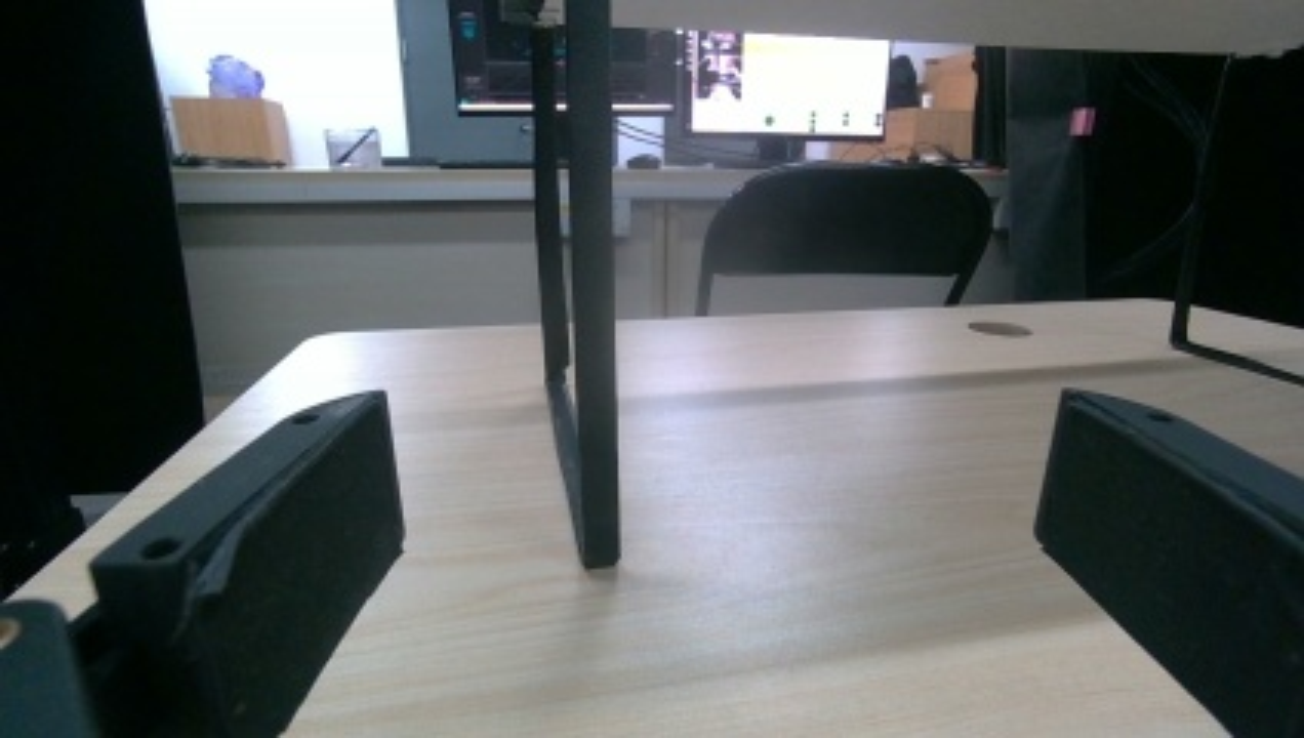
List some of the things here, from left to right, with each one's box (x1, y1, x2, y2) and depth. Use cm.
- cardboard box: [172, 98, 292, 166], 376.6 cm
- pen holder cup: [326, 129, 381, 169], 153.9 cm
- computer monitor: [449, 0, 680, 117], 171.4 cm
- computer monitor: [683, 31, 892, 160], 182.4 cm
- black folding chair: [695, 163, 993, 317], 98.4 cm
- cardboard box: [923, 52, 978, 111], 423.8 cm

